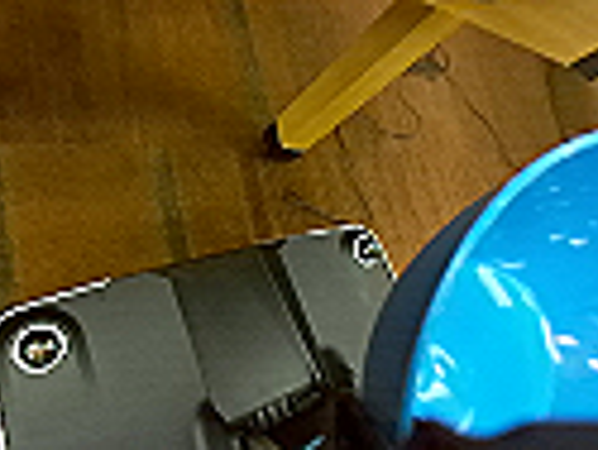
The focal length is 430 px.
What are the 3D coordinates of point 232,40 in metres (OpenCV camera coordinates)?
(-0.183, -0.502, 1.176)

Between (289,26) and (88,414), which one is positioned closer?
(88,414)

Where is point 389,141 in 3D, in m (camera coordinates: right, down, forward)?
(0.277, -0.257, 1.337)

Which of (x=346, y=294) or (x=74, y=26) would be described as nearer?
(x=346, y=294)

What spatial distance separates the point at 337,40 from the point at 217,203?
0.71 m

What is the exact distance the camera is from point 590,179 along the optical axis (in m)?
0.16

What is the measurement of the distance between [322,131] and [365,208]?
10.47 inches

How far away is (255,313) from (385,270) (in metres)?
0.28

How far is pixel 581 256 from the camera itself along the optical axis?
0.18m

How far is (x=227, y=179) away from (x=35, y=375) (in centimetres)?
66.4

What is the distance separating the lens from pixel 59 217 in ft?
2.76

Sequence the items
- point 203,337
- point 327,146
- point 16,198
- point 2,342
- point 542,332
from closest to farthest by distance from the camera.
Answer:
point 542,332
point 2,342
point 203,337
point 16,198
point 327,146

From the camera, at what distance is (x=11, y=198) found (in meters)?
0.78

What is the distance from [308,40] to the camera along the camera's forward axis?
1.29m

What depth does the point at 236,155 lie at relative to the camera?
1099 millimetres

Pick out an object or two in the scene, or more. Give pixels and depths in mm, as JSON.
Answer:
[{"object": "bright blue bowl", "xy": [557, 299], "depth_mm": 189}]

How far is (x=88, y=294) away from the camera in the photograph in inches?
21.27

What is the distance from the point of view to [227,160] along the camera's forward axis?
3.540 ft
